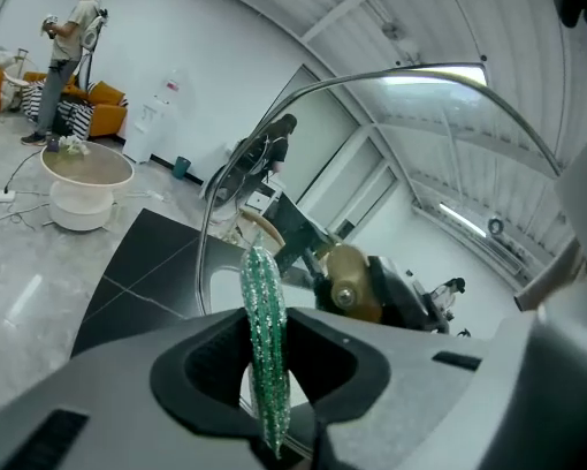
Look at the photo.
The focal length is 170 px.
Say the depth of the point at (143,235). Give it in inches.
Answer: Around 10.3 in.
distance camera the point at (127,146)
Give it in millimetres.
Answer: Around 1450 mm.
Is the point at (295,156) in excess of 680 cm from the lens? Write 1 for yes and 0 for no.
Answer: 0
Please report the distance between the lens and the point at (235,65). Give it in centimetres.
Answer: Around 169.0 cm.
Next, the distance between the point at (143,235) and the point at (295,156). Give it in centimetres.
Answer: Around 303.4 cm.
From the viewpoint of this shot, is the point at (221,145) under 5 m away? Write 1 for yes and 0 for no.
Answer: 1
